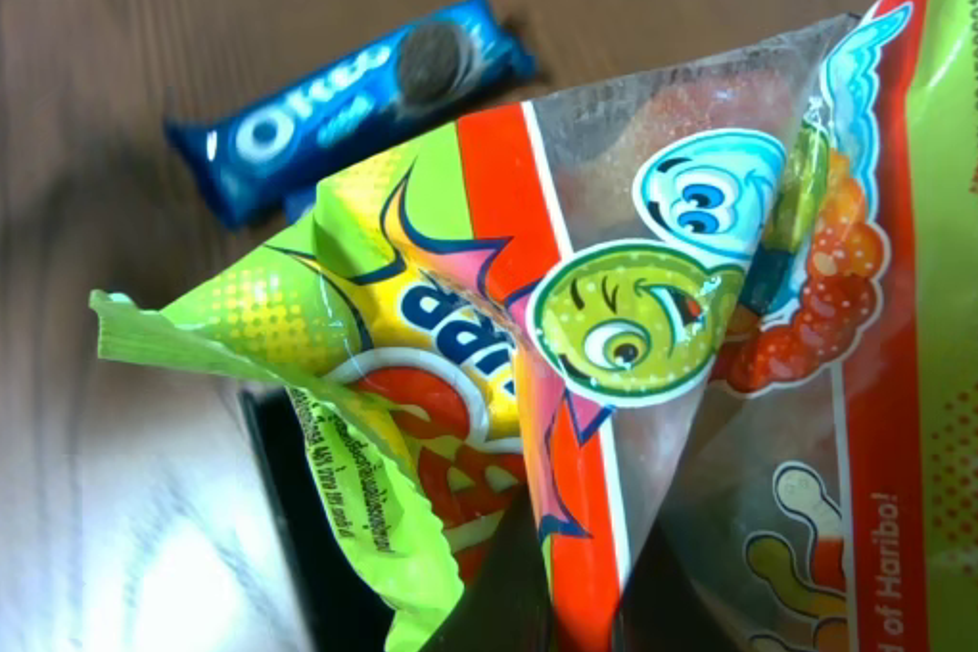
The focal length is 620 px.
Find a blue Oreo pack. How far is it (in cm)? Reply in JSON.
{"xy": [401, 85], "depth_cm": 30.9}
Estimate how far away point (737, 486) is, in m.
0.087
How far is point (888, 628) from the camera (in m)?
0.081
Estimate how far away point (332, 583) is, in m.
0.199
